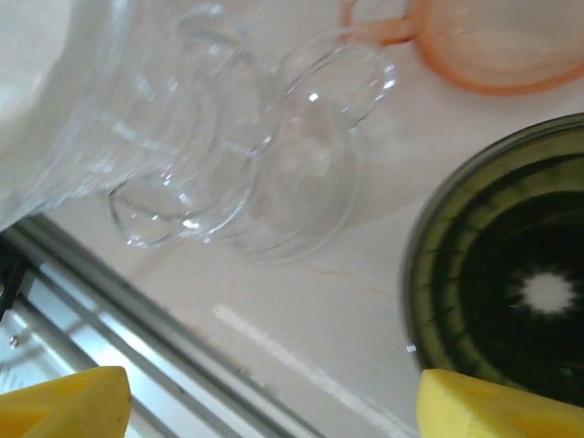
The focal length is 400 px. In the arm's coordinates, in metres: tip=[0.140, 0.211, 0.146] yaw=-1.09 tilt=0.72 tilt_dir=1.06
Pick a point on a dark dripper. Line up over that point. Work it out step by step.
Dark dripper: at (514, 295)
Where the gripper would land: (379, 334)
Error right in the picture: about 0.062 m
Error up in the picture: about 0.021 m
Picture right, in the arm's axes = (cos(yaw), sin(yaw)) = (cos(-1.09), sin(-1.09)) = (0.462, -0.887)
Picture up, in the arm's axes = (-sin(yaw), cos(yaw)) = (0.887, 0.462)
Move = error right * picture right + error up * picture up = 0.062 * (0.462, -0.887) + 0.021 * (0.887, 0.462) = (0.047, -0.045) m
Goal = tip + move = (0.140, 0.211) + (0.047, -0.045) = (0.187, 0.166) m
Distance to move = sqrt(0.047^2 + (-0.045)^2) = 0.065 m
Already lined up (within 0.02 m)? 0.065 >= 0.02, so no
